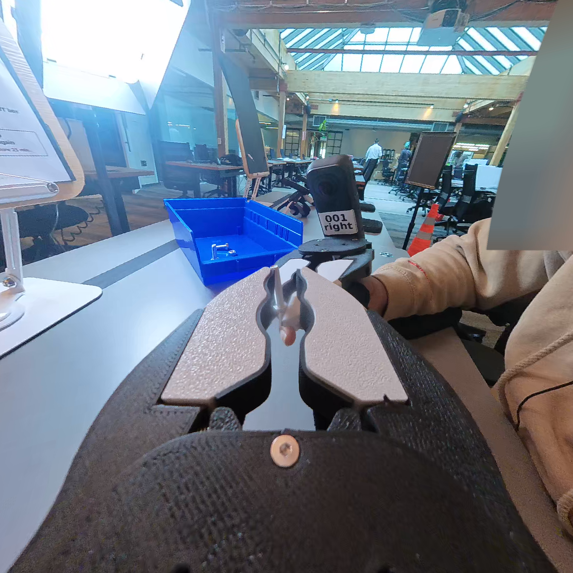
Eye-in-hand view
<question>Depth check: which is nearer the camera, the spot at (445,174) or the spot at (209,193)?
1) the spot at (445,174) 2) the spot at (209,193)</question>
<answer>1) the spot at (445,174)</answer>
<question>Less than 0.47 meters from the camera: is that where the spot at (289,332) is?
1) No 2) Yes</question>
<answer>2) Yes</answer>
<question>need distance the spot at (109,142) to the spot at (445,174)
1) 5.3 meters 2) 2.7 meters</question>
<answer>1) 5.3 meters</answer>
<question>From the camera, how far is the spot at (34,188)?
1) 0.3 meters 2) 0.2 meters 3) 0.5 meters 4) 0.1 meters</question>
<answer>1) 0.3 meters</answer>
